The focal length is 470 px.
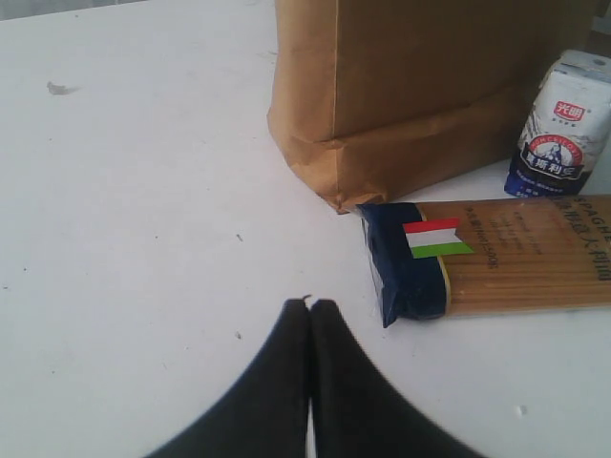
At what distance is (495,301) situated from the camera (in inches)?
10.61

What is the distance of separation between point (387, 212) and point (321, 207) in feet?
0.190

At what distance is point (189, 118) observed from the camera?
435 millimetres

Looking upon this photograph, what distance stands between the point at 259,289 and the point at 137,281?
0.077 m

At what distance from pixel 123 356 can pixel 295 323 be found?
19.4 cm

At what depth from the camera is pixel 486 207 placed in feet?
1.023

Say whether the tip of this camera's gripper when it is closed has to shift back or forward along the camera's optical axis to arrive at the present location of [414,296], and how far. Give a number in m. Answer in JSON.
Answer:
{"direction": "forward", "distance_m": 0.145}

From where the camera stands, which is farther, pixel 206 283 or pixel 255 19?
pixel 255 19

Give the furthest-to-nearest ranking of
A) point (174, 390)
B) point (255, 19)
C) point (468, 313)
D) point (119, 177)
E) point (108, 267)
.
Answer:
point (255, 19) → point (119, 177) → point (108, 267) → point (468, 313) → point (174, 390)

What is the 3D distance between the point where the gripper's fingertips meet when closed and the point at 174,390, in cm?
15.7

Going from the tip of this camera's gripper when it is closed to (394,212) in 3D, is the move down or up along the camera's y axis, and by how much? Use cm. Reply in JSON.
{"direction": "up", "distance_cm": 2.9}

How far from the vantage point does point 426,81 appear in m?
0.293

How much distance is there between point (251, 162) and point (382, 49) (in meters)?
0.161

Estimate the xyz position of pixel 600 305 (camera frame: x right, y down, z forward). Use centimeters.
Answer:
(17.2, 5.7, 27.6)

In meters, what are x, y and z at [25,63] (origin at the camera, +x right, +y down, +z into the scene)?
(-0.295, -0.153, 0.503)

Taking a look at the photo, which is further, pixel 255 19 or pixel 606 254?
pixel 255 19

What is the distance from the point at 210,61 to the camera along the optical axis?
0.520 metres

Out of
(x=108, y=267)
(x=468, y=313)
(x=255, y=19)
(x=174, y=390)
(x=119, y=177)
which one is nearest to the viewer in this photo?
(x=174, y=390)

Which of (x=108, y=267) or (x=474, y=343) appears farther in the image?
(x=108, y=267)

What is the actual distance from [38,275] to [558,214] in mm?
334

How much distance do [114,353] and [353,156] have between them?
0.186 metres

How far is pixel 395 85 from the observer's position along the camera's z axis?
0.285 meters

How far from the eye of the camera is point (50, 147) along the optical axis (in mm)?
399

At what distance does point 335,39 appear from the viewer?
0.255 m

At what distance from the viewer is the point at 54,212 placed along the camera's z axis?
34.2 centimetres

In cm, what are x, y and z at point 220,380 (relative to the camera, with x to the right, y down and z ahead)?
(-4.4, 9.1, 25.0)

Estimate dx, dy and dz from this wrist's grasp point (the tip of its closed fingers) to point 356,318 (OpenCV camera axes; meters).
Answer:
(0.030, 0.034, 0.159)
